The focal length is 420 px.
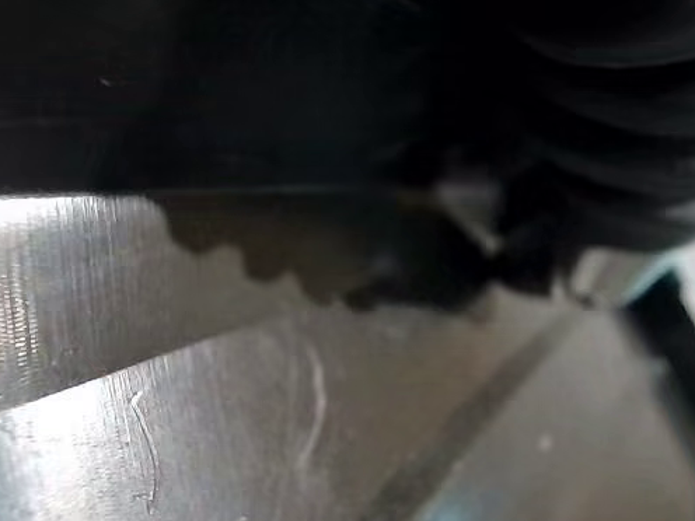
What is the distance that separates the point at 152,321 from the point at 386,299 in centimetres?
8.5

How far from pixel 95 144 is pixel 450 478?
0.123 metres

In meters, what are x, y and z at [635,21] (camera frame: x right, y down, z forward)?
(0.056, -0.046, 0.091)

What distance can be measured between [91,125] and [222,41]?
31mm

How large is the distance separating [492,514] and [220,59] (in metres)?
0.142

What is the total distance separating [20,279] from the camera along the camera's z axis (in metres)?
0.061

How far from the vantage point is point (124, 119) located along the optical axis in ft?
0.237

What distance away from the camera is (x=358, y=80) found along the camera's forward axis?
0.118 metres

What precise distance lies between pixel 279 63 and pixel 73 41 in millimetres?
42

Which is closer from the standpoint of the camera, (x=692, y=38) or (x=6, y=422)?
(x=6, y=422)

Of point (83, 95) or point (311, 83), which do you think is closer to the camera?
point (83, 95)

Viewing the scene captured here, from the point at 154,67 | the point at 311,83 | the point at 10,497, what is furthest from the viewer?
the point at 311,83

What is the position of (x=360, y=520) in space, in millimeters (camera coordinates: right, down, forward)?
(3, 60, 92)

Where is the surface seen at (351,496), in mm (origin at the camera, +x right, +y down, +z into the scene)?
(1, 55, 94)

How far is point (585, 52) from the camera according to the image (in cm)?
10.0

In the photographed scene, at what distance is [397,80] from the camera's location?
126mm

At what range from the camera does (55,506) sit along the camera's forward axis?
2.24 inches

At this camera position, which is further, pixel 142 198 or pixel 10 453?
pixel 142 198

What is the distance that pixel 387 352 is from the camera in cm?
13.3

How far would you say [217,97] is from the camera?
86mm

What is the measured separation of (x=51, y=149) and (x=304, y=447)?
0.248ft

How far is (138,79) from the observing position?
0.237 feet

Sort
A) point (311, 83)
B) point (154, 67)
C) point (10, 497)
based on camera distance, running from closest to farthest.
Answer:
point (10, 497)
point (154, 67)
point (311, 83)
